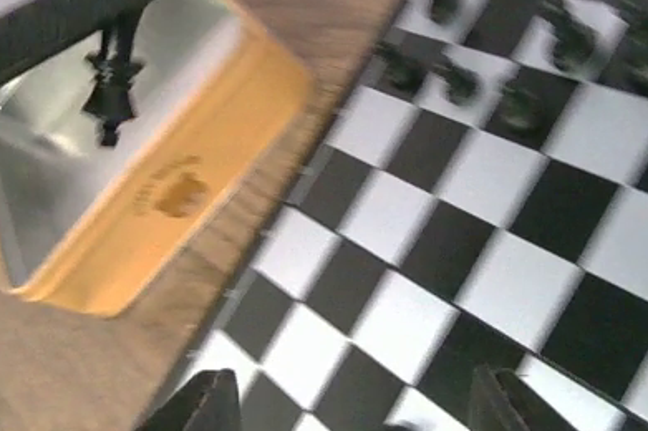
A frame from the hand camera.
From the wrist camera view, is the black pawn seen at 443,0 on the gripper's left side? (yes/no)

No

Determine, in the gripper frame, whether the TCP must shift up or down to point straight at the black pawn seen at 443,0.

Up

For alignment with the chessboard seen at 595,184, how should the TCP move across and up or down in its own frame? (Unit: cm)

Right by 8.3 centimeters and down by 2.5 centimeters

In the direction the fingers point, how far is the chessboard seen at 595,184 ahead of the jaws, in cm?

Approximately 12.9 centimeters

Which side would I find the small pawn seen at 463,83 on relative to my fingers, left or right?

Right

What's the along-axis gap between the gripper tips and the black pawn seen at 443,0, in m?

Approximately 0.213 meters

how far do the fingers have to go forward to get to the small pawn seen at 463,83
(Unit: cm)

Approximately 17.8 centimeters

